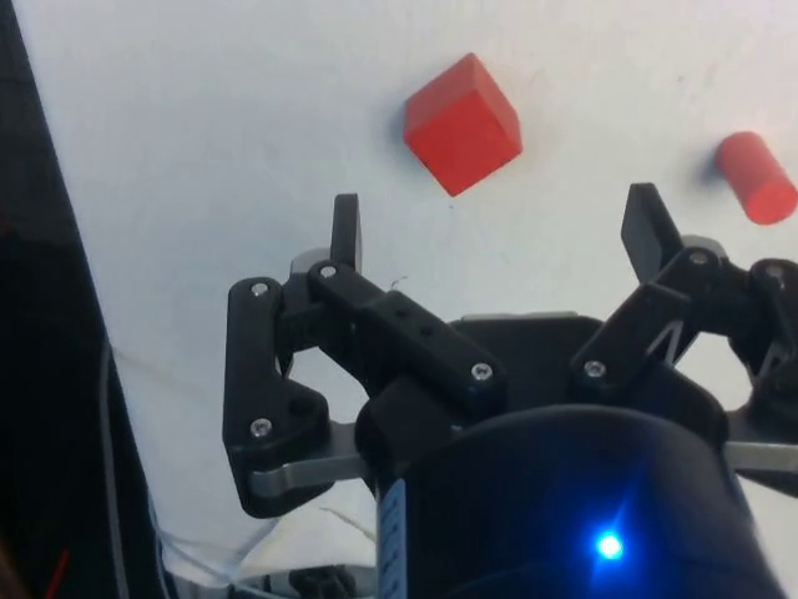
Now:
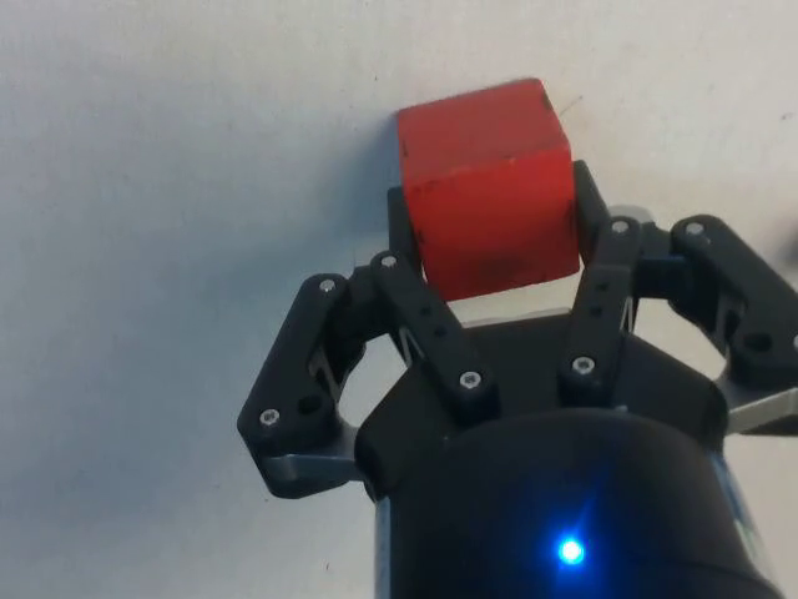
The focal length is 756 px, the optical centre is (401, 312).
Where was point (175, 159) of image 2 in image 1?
[309, 110]
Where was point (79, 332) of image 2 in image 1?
[252, 218]
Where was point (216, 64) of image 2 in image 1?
[332, 55]
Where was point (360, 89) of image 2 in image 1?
[412, 67]
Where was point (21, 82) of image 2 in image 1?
[231, 67]
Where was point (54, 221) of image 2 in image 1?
[243, 147]
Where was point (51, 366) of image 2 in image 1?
[236, 240]
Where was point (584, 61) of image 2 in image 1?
[544, 48]
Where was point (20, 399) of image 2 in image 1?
[217, 262]
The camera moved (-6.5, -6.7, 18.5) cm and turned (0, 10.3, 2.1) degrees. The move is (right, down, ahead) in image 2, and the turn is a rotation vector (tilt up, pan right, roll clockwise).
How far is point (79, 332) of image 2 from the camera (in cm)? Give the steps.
Match in image 1: (252, 218)
Lens distortion: small
Corrected for the turn = (252, 218) rotated by (0, -10.3, -2.1) degrees = (100, 221)
Shift in y = 221 − 332 = -111 px
Pixels from centre = 221 − 312 = -91 px
Depth = (focal length × move down − pixels from centre × move ahead) ÷ shift = (756 × (-6.7) − (-91) × 18.5) ÷ (-111) = (-5065.2 − (-1683.5)) ÷ (-111) = -3381.7 ÷ (-111) = 30.5 cm
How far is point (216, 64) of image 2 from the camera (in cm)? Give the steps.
Match in image 1: (332, 55)
Lens distortion: small
Corrected for the turn = (332, 55) rotated by (0, -10.3, -2.1) degrees = (181, 51)
Shift in x = 181 − 216 = -35 px
Pixels from centre = 181 − 401 = -220 px
Depth = (focal length × move right − pixels from centre × move ahead) ÷ shift = (756 × (-6.5) − (-220) × 18.5) ÷ (-35) = (-4914 − (-4070)) ÷ (-35) = -844 ÷ (-35) = 24.1 cm
